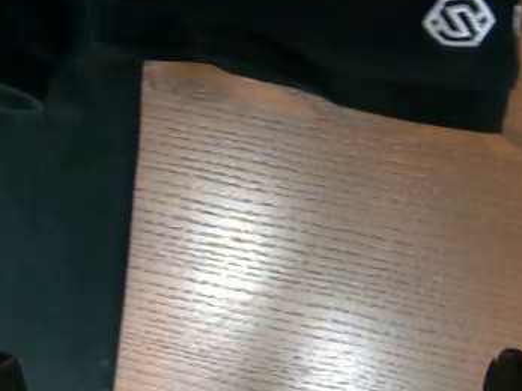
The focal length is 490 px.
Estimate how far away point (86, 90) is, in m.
0.170
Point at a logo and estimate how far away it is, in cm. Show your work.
Pixel: (458, 21)
Edge pixels: (437, 2), (484, 37)
Apparent size = sqrt((484 - 437)**2 + (37 - 2)**2) = 59 px
Real size ~ 1.8 cm
Distance from the camera = focal length * real size / apparent size = 490 * 1.8 / 59 = 14.9 cm
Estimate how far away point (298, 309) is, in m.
0.199
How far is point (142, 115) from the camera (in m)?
0.177
